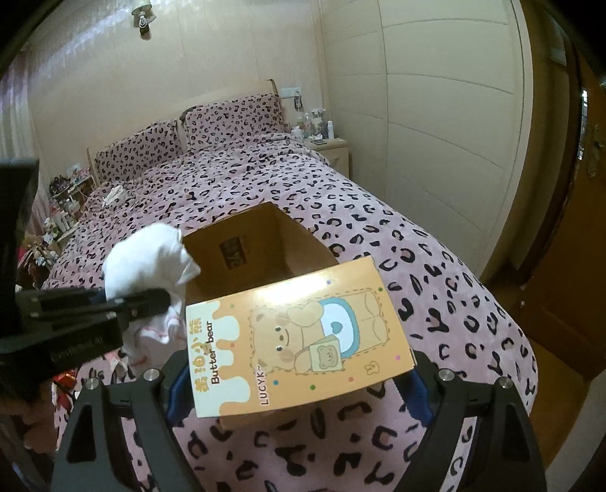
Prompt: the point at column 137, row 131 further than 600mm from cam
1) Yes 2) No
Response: 1

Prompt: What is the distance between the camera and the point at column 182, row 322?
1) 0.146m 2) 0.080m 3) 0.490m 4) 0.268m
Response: 1

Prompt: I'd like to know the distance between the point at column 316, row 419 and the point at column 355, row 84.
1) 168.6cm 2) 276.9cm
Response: 1

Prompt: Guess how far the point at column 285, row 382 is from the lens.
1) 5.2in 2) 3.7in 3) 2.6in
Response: 3

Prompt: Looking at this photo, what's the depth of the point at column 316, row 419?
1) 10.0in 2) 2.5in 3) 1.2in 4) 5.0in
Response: 1

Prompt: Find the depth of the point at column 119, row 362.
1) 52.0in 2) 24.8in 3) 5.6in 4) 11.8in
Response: 4

